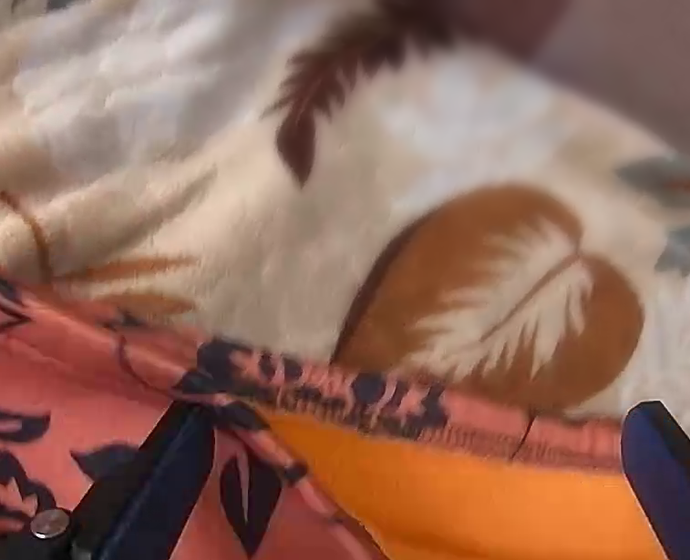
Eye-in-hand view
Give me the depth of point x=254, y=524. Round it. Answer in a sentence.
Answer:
In this image, the depth of point x=254, y=524 is roughly 0.15 meters.
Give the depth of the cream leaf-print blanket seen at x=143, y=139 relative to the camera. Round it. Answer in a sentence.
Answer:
Seen from the camera, the cream leaf-print blanket seen at x=143, y=139 lies at a depth of 0.19 meters.
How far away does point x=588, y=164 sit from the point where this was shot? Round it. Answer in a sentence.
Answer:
In this image, the depth of point x=588, y=164 is roughly 0.27 meters.
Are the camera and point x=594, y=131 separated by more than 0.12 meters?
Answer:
yes
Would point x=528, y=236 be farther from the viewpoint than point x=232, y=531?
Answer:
yes
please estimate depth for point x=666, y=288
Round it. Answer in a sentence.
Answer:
Seen from the camera, point x=666, y=288 lies at a depth of 0.27 meters.
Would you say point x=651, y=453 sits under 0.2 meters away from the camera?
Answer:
yes
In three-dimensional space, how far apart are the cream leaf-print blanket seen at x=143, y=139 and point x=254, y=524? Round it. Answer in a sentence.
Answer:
Between the cream leaf-print blanket seen at x=143, y=139 and point x=254, y=524, the distance is 0.14 meters.
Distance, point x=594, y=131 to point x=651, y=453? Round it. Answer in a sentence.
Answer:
Point x=594, y=131 and point x=651, y=453 sit about 0.22 meters from each other.
